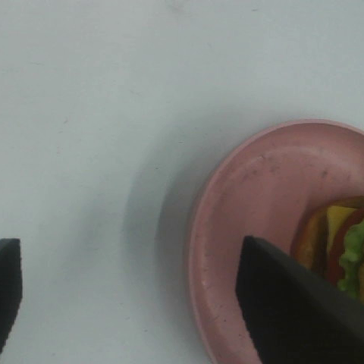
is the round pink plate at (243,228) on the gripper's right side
yes
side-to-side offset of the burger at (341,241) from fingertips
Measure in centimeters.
13.1 right
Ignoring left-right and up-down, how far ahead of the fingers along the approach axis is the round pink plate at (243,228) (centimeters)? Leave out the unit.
13.6
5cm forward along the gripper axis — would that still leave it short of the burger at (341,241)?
yes
